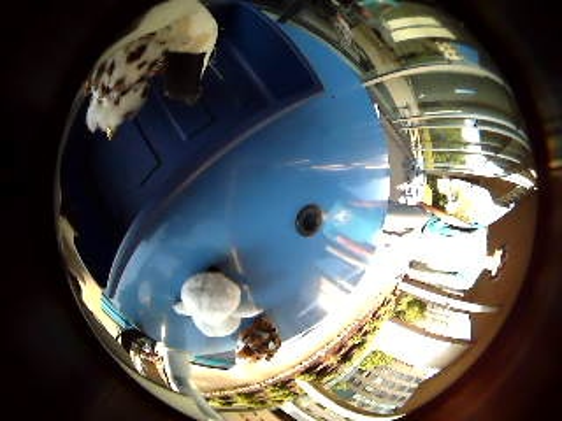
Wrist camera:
Between point (194, 285) and point (241, 262), the one closer to the camera is point (194, 285).
The Euclidean distance from point (194, 285) to point (253, 179) measures 17.6 cm.
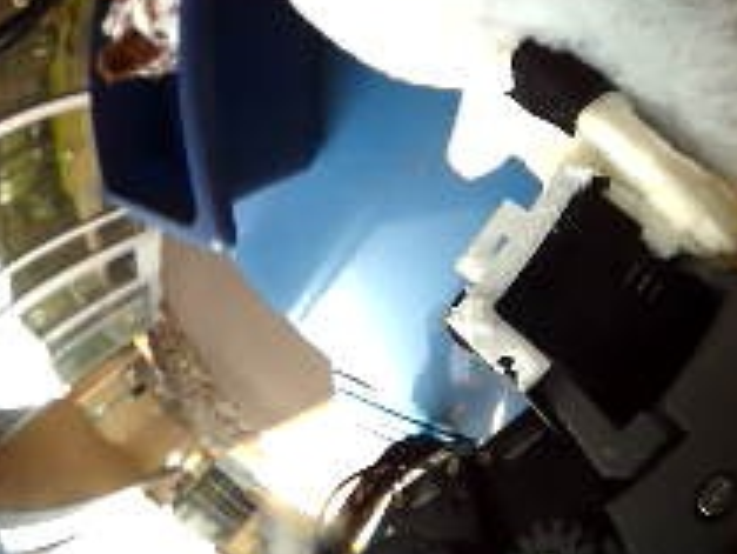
Between point (446, 382) and point (442, 227), the one closer to the camera is point (442, 227).
The Euclidean distance from point (364, 114) to point (421, 407) measures 26.5 cm.
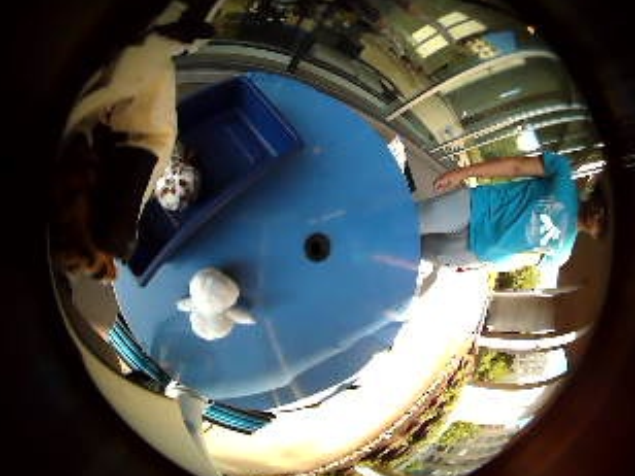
Between point (405, 314) and point (275, 116), the one closer to the camera is point (275, 116).
The Euclidean distance from point (293, 334) to point (229, 235) measures 27.7 cm.
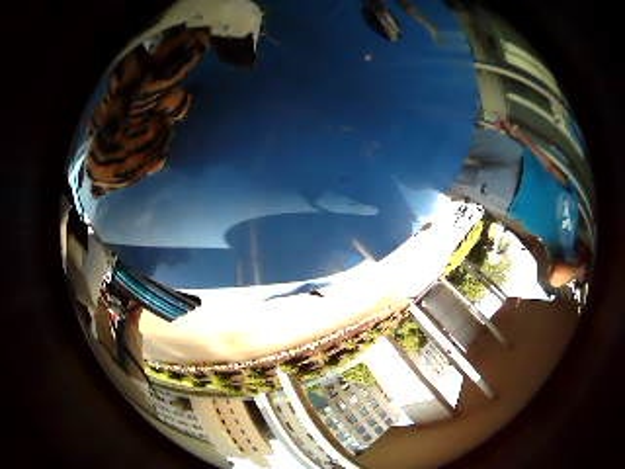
Between point (391, 317) and point (305, 135), the one closer to the camera is point (305, 135).
The Euclidean distance from point (305, 135) to point (315, 303) measures 257.6 cm.
